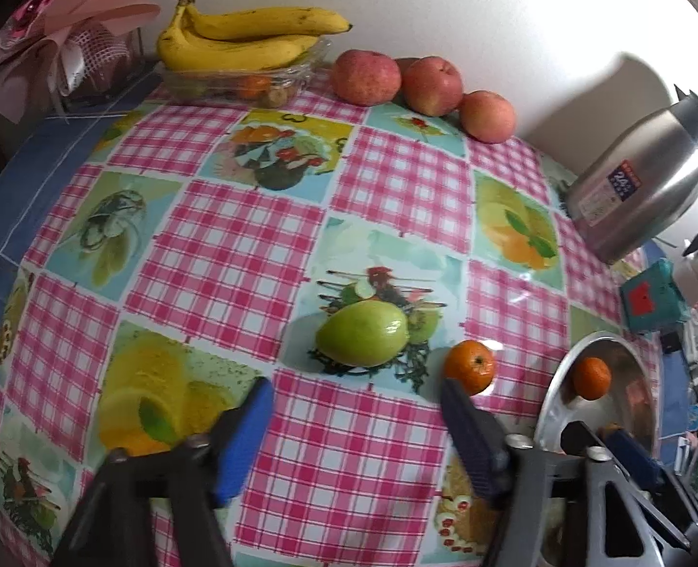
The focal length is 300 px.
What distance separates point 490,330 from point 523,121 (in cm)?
32.9

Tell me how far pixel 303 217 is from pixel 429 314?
12.0 cm

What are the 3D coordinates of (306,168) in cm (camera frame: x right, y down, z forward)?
(-3.7, -10.1, 24.7)

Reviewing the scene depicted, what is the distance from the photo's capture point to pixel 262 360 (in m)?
0.179

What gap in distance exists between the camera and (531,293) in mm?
238

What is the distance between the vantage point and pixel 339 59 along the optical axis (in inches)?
10.42

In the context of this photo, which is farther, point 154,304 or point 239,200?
point 239,200

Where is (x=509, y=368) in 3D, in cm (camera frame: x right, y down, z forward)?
(12.7, 6.6, 20.5)

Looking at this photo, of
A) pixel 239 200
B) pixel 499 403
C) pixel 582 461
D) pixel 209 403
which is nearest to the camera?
pixel 582 461

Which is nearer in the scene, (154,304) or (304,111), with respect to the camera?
(154,304)

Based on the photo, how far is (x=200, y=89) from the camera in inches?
9.97

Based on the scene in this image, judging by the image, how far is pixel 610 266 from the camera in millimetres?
291

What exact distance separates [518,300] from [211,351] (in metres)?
0.247

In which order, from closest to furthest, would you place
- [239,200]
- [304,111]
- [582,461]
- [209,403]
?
1. [582,461]
2. [209,403]
3. [239,200]
4. [304,111]

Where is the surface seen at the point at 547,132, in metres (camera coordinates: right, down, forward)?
(0.292, -0.230, 0.330)

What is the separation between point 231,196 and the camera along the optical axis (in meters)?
0.224

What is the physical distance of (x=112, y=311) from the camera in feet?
0.555

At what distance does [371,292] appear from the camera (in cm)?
21.2

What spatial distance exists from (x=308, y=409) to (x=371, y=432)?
43 millimetres

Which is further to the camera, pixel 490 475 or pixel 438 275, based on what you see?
pixel 438 275

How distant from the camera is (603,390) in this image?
179mm

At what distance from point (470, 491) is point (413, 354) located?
113mm

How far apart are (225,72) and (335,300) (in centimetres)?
25.9
